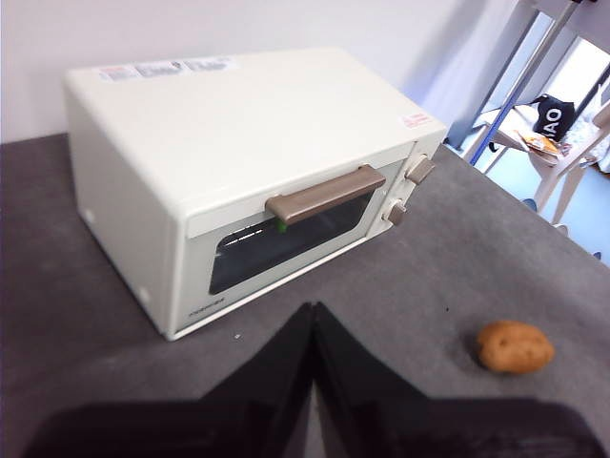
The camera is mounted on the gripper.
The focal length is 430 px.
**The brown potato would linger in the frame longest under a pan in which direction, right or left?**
right

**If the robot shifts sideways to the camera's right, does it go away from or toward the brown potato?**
toward

